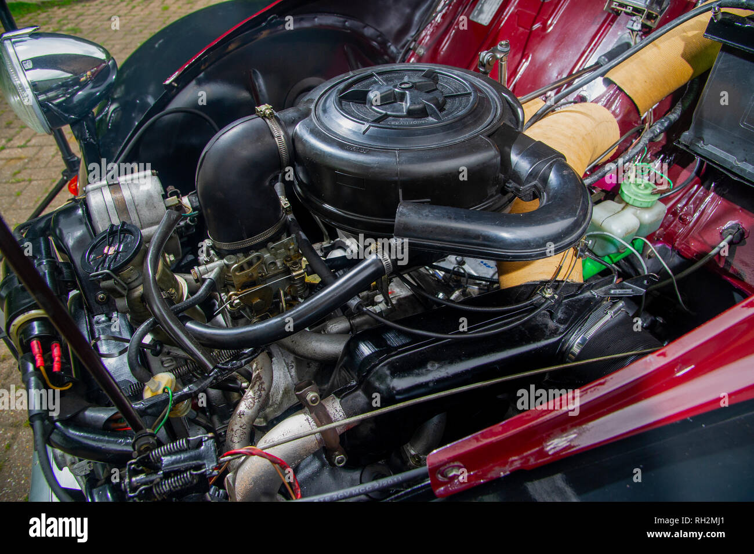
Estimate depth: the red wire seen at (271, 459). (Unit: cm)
63.8 centimeters
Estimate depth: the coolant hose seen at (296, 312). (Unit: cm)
63.9 centimeters
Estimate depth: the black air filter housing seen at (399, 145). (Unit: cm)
64.5 centimeters
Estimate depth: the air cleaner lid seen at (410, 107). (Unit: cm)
67.1 centimeters
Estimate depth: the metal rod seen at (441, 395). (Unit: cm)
65.0 centimeters
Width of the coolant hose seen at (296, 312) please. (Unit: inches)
0.9 inches
